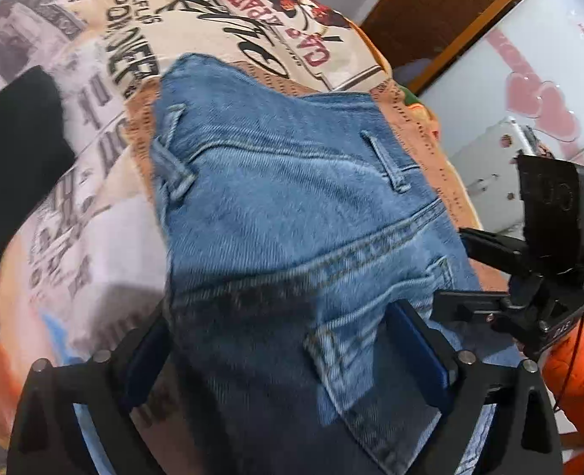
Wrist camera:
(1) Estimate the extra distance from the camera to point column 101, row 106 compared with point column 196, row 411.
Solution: About 7.1 cm.
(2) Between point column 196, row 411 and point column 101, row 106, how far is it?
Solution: About 21.9 cm apart.
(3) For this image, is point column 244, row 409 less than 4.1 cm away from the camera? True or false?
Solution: False.
